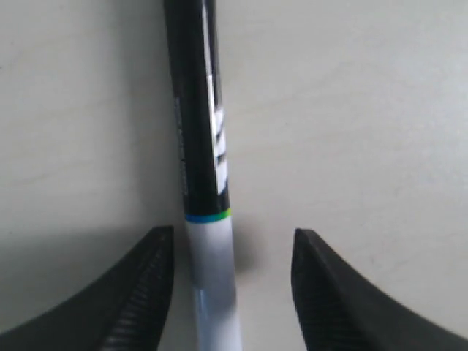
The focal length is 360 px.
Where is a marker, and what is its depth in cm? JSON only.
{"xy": [191, 18], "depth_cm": 9.8}
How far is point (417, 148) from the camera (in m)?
0.130
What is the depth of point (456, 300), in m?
0.147
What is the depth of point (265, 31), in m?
0.112
